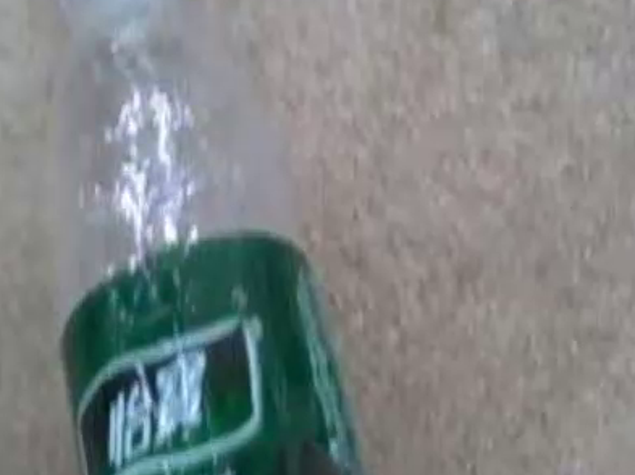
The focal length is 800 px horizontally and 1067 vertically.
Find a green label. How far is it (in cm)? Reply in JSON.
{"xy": [199, 353], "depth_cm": 15.0}
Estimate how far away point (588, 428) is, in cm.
20.4
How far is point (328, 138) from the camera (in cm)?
22.2
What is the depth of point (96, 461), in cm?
15.3
